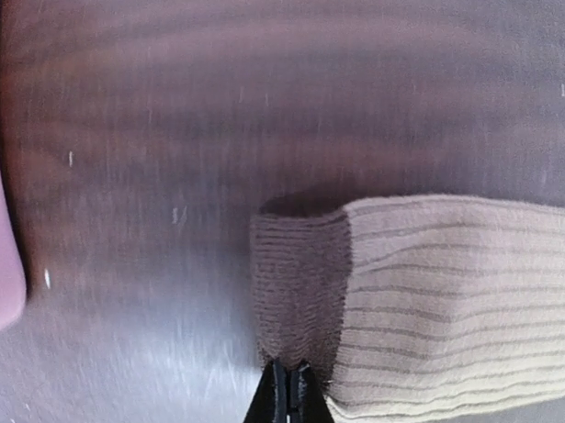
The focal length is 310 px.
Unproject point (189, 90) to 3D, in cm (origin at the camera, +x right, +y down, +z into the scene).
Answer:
(-2.9, -3.7, 8.9)

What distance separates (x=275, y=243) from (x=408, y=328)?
0.162 ft

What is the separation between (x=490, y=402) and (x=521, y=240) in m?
0.066

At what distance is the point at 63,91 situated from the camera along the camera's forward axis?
94mm

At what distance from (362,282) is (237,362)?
0.167ft

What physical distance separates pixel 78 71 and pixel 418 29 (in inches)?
4.75

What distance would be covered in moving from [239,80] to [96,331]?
4.32 inches

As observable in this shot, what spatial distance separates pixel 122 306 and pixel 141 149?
0.057m

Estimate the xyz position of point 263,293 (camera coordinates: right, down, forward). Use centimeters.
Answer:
(-0.6, 2.5, 9.3)

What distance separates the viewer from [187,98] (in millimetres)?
89

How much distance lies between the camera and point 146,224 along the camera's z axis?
0.314 ft

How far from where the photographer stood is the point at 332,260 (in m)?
0.089

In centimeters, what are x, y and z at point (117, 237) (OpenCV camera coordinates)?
(-5.7, 0.9, 9.8)

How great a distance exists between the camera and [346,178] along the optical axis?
8.6 cm

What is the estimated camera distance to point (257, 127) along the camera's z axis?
0.288 ft

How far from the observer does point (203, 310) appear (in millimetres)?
97

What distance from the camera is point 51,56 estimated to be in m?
0.094

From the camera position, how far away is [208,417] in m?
0.103
